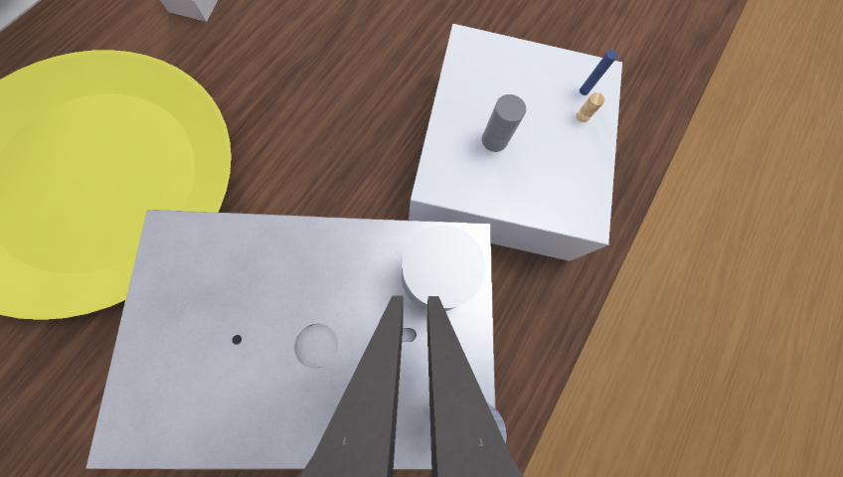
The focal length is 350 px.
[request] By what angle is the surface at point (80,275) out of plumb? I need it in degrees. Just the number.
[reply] 74
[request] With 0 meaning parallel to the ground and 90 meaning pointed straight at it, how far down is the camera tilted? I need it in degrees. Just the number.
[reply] 75
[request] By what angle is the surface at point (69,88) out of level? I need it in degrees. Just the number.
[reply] 19
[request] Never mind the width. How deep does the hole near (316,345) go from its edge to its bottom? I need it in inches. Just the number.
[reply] 0.2
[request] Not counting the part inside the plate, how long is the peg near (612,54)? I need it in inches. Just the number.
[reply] 1.3
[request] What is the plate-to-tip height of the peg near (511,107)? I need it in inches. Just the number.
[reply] 1.3
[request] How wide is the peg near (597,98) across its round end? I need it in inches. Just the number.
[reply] 0.4
